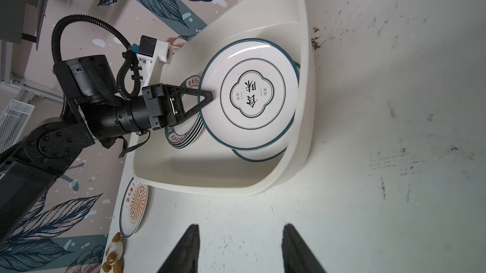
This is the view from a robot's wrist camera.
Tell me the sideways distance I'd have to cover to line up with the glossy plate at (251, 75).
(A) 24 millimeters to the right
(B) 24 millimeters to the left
A

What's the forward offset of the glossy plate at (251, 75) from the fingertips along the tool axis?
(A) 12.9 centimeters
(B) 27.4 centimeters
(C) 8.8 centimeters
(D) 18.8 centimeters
B

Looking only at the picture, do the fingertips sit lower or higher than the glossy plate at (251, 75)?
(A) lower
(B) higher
A

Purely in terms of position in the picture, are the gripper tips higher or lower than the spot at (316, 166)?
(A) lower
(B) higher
A

